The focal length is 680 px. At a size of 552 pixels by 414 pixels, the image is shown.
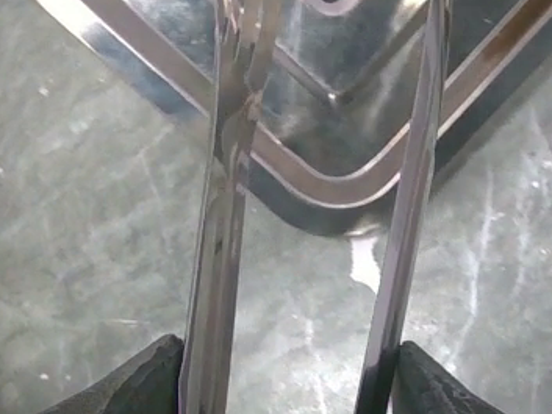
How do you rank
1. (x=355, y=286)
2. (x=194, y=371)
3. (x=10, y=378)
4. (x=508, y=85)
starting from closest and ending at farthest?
(x=194, y=371)
(x=508, y=85)
(x=355, y=286)
(x=10, y=378)

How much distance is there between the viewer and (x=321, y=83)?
254 millimetres

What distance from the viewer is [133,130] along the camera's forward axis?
0.889 feet

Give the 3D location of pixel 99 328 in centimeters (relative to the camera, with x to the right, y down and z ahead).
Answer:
(-7.4, 5.2, 28.7)

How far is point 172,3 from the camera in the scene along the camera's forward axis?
0.853 ft

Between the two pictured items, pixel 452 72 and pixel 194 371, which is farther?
pixel 452 72

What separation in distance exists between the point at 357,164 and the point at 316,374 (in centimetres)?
8.7

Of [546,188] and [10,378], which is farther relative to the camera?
[10,378]

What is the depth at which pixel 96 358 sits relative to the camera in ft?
0.95

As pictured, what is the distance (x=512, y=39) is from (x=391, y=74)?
4.3cm

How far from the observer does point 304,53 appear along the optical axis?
254mm

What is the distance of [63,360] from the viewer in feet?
0.96

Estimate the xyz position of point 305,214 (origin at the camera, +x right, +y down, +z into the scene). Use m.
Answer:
(0.012, 0.003, 0.256)

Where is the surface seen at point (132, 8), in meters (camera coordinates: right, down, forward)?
(-0.053, -0.073, 0.262)

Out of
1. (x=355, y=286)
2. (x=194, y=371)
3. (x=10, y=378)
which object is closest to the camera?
(x=194, y=371)

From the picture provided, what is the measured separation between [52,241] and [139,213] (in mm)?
41

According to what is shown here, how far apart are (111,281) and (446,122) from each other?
0.15 metres

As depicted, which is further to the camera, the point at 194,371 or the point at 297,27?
the point at 297,27

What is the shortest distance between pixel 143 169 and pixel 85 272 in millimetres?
51

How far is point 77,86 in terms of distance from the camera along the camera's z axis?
27.2 cm

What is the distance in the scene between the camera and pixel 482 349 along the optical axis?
0.851 ft

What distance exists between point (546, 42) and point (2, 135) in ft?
0.69

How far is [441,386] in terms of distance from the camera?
108mm
